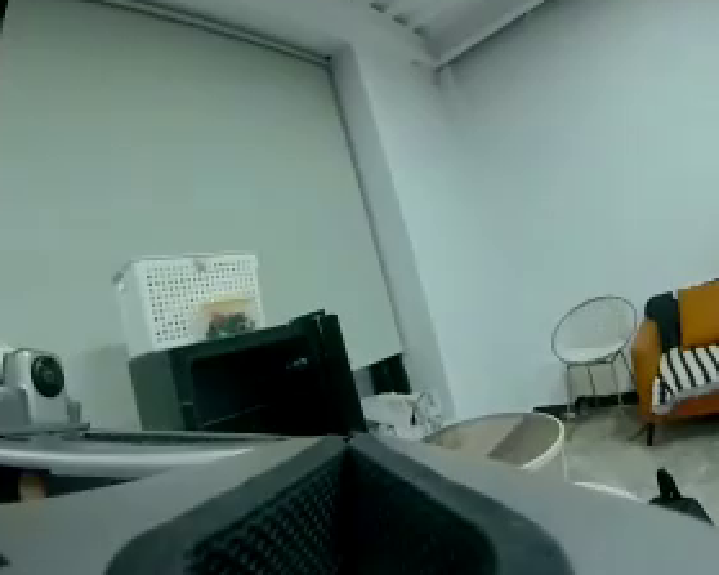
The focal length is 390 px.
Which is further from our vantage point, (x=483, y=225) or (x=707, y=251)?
(x=483, y=225)

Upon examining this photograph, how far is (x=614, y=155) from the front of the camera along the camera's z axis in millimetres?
2144

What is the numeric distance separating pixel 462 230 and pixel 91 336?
2096mm

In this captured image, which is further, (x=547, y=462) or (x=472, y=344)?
(x=472, y=344)

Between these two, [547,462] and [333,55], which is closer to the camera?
[547,462]

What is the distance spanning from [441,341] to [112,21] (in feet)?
7.18

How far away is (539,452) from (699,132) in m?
2.05

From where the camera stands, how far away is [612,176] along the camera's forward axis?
85.65 inches

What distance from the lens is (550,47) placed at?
227.9 cm

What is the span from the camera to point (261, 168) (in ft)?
5.64

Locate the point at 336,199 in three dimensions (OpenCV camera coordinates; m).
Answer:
(-0.123, -0.464, 2.018)

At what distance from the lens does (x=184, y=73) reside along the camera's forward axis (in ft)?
4.96

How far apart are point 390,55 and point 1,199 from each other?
2416 millimetres

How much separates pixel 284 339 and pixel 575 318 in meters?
2.20

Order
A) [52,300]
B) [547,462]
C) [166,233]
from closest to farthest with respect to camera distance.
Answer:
[52,300], [547,462], [166,233]

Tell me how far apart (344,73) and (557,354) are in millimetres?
2198

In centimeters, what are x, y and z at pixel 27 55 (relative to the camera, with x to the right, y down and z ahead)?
(-125.1, -83.3, 102.2)

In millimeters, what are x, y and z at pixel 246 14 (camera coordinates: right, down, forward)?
(-596, -1418, 1695)

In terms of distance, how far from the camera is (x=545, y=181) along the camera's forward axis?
2.48 m

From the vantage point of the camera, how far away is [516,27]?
7.887 ft

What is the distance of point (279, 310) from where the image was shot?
1.62 metres

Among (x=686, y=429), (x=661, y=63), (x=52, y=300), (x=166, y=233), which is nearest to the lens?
(x=52, y=300)

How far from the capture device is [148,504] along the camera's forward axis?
76mm
